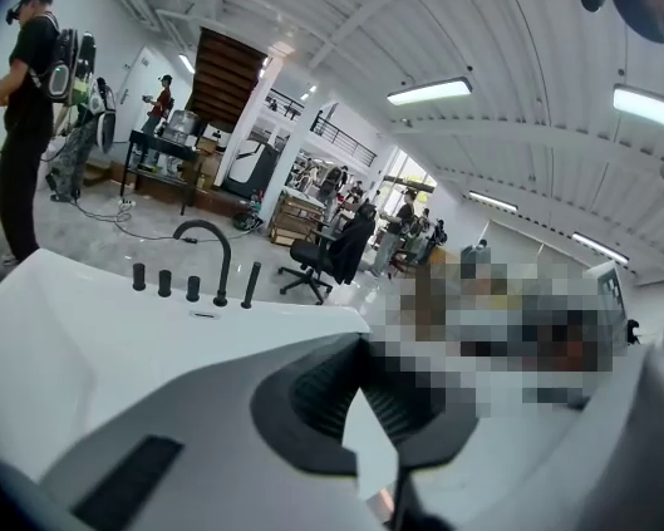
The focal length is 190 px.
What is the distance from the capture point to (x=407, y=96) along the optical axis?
1.359 m

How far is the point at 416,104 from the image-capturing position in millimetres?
1731

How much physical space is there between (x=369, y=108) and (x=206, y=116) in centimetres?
275.3

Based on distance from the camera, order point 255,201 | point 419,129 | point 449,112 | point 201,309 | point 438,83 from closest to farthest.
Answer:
point 201,309, point 438,83, point 449,112, point 419,129, point 255,201

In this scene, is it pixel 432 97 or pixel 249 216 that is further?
pixel 249 216

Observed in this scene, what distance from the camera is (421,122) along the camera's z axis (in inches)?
78.77

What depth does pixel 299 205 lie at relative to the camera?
237.5 centimetres

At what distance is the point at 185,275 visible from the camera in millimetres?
1254

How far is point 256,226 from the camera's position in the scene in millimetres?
2431

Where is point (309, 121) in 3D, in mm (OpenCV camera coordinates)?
(-366, -1928, 2170)

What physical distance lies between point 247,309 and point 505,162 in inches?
126.79

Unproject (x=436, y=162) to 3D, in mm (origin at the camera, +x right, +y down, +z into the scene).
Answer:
(2041, -2042, 3098)

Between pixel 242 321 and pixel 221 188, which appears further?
pixel 221 188

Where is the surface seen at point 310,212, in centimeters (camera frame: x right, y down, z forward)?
(-29.3, -69.6, 248.5)

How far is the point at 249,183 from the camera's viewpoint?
2.604 metres

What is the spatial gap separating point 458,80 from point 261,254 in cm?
241.4

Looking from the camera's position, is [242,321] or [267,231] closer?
[242,321]

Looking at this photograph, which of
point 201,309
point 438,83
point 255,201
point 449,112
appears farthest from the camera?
point 255,201

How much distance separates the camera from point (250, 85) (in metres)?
2.116

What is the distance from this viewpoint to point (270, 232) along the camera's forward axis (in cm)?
256.5

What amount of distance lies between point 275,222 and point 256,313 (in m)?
1.971

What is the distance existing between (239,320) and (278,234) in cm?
191.3

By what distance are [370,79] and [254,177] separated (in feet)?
6.809
